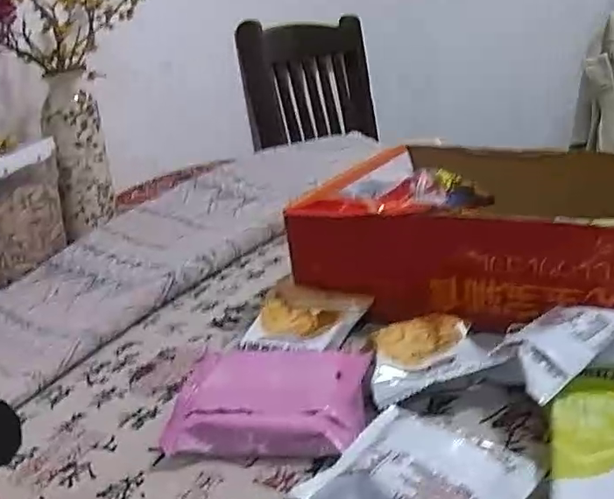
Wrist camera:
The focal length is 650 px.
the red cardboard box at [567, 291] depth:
13 in
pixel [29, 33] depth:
27 in
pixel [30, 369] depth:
15 in
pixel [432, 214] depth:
13 in
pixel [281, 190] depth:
27 in
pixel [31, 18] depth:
27 in
